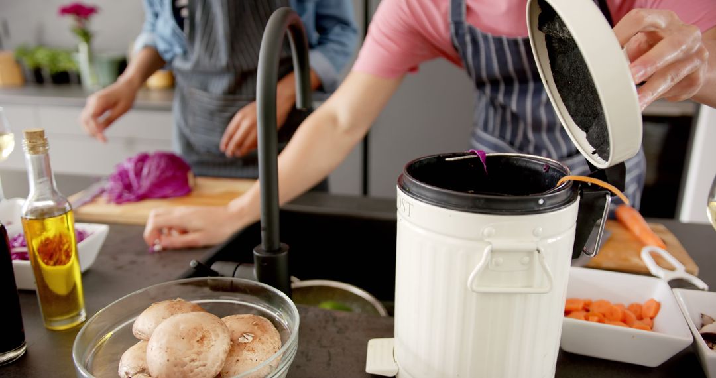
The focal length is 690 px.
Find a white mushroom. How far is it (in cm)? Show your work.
Pixel: (160, 315)
Edge pixels: (132, 329), (195, 304)
Size in pixels = sqrt((195 - 132)^2 + (329 - 304)^2) = 68 px
True size ≈ 6.8 cm
Depth = focal length * true size / size in pixels = 690 * 6.8 / 68 = 69.0 cm
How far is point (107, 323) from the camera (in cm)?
73.2
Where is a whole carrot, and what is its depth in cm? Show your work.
Pixel: (638, 225)
Edge pixels: (616, 206), (665, 249)
Size in pixels = sqrt((665 - 616)^2 + (249 - 206)^2) = 65 px
True size ≈ 10.4 cm
Depth = focal length * true size / size in pixels = 690 * 10.4 / 65 = 110.4 cm
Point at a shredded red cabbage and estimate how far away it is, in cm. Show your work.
Pixel: (149, 178)
Edge pixels: (105, 187), (189, 170)
Size in pixels = sqrt((189 - 105)^2 + (187 - 170)^2) = 86 px
True size ≈ 16.7 cm
Depth = focal length * true size / size in pixels = 690 * 16.7 / 86 = 134.0 cm
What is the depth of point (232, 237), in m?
1.098
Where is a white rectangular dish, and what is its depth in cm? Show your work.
Pixel: (620, 335)
Edge pixels: (567, 297), (691, 340)
Size in pixels = sqrt((691 - 567)^2 + (340 - 297)^2) = 131 px
True size ≈ 14.4 cm
Depth = focal length * true size / size in pixels = 690 * 14.4 / 131 = 75.8 cm
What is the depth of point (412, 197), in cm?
63.0
